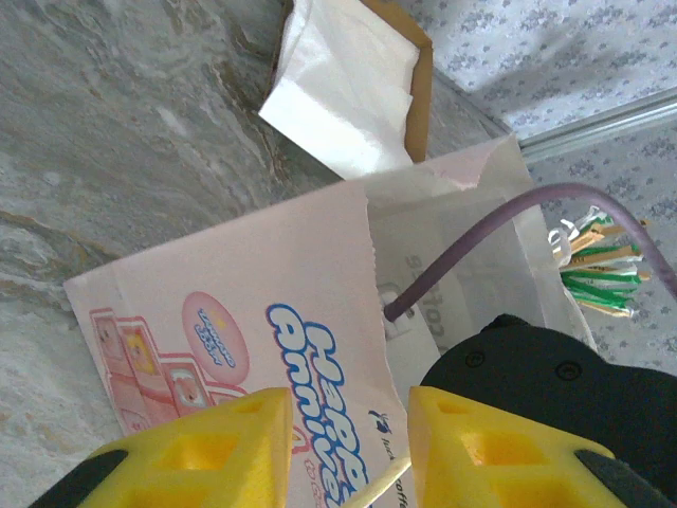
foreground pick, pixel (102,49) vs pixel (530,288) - pixel (530,288)
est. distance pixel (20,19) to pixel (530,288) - 0.410 m
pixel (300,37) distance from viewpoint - 0.413 m
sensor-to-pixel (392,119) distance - 0.560 m
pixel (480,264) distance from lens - 0.223 m
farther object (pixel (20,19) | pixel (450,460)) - pixel (20,19)
